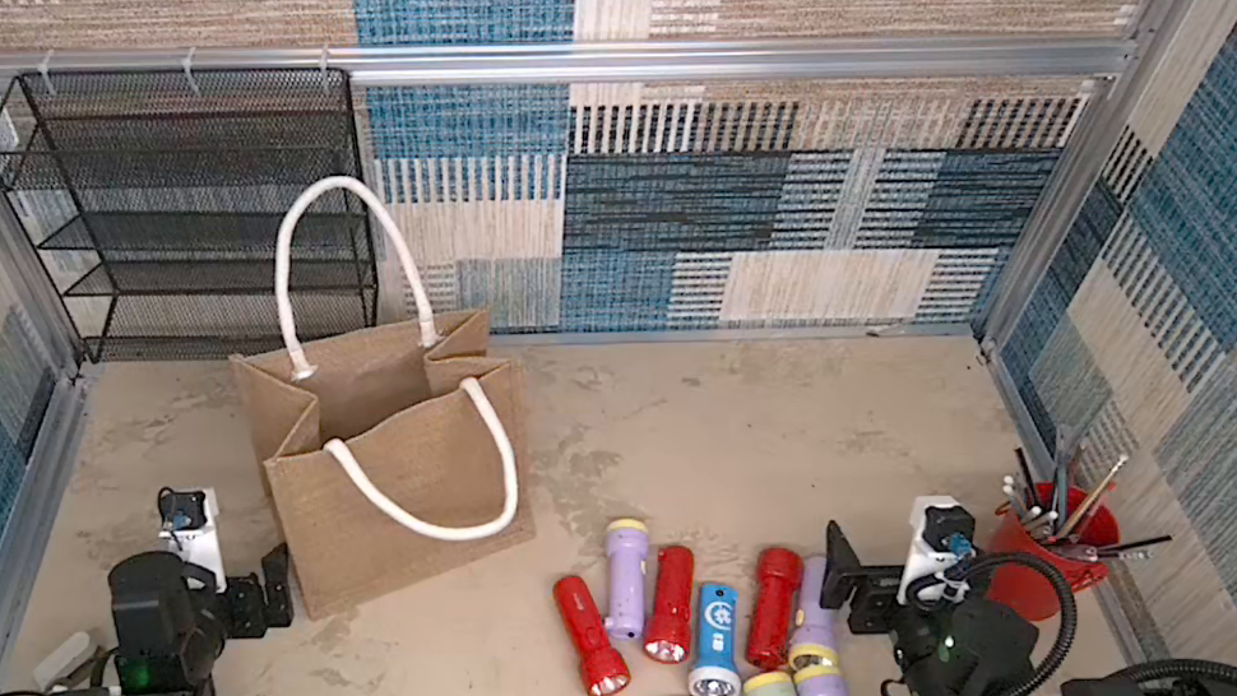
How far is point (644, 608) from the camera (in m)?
0.969
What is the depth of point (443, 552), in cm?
102.8
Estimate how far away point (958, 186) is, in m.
1.115
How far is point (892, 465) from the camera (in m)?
1.117
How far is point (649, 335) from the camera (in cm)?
128.5
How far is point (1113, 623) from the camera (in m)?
1.029
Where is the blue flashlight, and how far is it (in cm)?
(716, 681), 91.0 cm
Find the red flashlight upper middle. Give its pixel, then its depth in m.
(667, 640), 0.944 m
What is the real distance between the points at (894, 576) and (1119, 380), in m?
0.431
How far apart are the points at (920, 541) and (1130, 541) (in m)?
0.257
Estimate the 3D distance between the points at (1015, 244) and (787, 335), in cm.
28.3
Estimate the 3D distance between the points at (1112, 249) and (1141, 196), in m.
0.069
